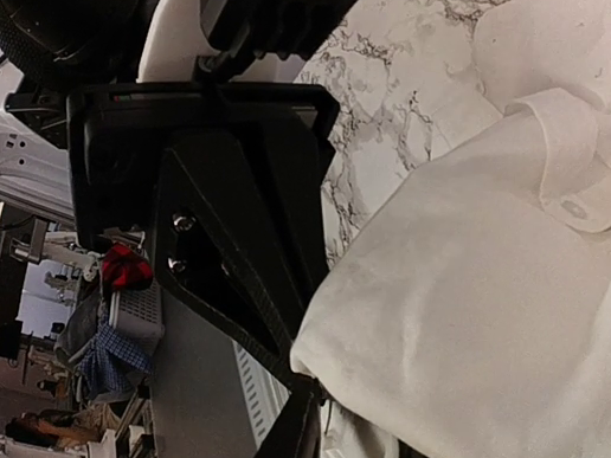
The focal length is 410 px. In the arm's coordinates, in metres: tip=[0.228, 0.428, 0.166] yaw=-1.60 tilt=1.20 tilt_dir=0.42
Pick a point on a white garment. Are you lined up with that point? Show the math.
White garment: pixel (529, 317)
Where the gripper would land if lowered straight down: (354, 394)
Offset right in the picture ≈ 0.038 m
Offset up in the picture ≈ 0.016 m
Picture right, in the arm's axes = (cos(yaw), sin(yaw)) = (cos(-1.60), sin(-1.60)) = (-0.029, -1.000)
Picture up, in the arm's axes = (-sin(yaw), cos(yaw)) = (1.000, -0.029)
Move = offset right × picture right + offset up × picture up = 0.038 × (-0.029, -1.000) + 0.016 × (1.000, -0.029) = (0.015, -0.038) m
New position = tip + move = (0.228, 0.428) + (0.015, -0.038) = (0.243, 0.390) m
Length of the move = √(0.015² + (-0.038)²) = 0.041 m
Lined up (within 0.02 m)? 0.041 ≥ 0.02, so no
